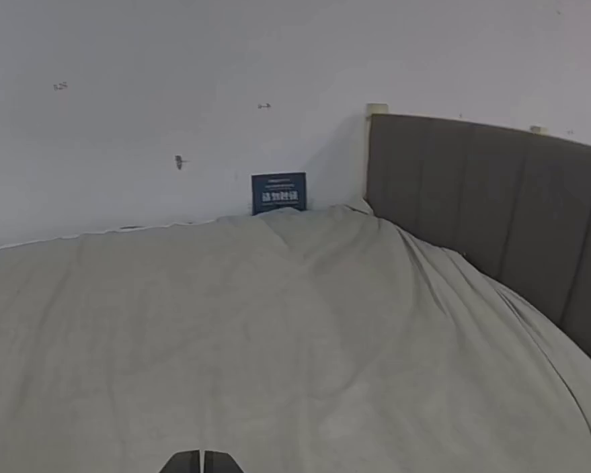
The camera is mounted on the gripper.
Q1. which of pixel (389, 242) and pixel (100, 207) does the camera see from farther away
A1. pixel (100, 207)

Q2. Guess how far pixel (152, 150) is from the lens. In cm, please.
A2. about 108.0 cm

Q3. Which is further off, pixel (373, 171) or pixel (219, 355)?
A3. pixel (373, 171)

